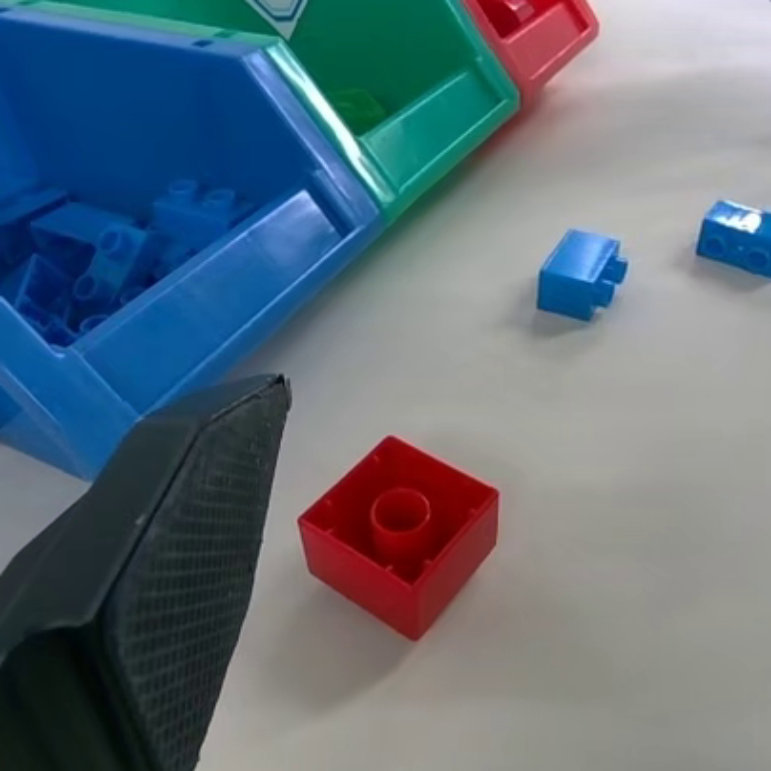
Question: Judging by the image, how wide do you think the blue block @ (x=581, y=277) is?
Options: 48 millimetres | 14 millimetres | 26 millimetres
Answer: 26 millimetres

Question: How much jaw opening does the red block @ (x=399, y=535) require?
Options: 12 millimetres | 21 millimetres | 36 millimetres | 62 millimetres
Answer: 36 millimetres

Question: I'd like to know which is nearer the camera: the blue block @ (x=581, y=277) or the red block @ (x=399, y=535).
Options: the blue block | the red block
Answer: the red block

